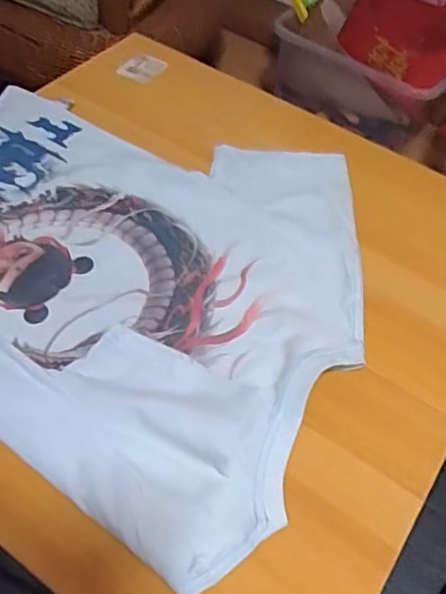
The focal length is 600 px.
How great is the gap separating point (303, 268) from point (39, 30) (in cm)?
82.5

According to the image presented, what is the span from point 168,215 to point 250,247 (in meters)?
0.09

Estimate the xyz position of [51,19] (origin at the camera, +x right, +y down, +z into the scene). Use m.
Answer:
(-0.320, -0.514, 1.103)

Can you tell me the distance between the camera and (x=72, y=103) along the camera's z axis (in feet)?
2.32

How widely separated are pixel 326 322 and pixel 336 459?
0.13 meters

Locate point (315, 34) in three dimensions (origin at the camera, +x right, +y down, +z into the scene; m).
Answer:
(0.212, -0.608, 1.395)

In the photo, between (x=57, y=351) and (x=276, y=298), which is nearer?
(x=57, y=351)

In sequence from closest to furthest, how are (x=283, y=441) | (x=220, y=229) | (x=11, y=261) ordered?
(x=283, y=441), (x=11, y=261), (x=220, y=229)

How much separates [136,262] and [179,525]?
0.26m

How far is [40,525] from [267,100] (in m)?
0.56

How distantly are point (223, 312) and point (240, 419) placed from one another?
0.11 m

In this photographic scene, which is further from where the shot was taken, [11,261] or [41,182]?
[41,182]

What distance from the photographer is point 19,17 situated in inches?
44.27

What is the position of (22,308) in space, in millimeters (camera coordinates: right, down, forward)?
(-181, 11, 533)

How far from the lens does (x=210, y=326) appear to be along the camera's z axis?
1.780 feet

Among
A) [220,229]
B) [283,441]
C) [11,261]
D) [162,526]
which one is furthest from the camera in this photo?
[220,229]

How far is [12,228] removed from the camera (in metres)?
0.58

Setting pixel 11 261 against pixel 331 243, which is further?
pixel 331 243

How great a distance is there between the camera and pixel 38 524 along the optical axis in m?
0.42

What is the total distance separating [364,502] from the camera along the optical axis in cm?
45.8

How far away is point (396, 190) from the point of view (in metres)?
0.72

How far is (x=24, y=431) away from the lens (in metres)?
0.45

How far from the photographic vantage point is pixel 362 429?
0.49 meters
